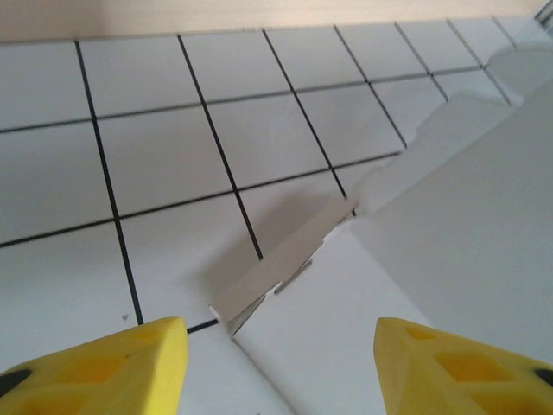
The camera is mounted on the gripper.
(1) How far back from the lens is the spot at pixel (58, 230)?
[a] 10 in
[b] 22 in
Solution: a
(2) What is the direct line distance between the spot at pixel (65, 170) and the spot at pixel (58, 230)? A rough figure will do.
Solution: 2 in.
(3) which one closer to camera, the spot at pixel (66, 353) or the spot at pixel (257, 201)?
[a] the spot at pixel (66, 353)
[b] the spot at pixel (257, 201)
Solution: a
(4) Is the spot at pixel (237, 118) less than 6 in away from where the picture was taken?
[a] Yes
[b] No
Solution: b
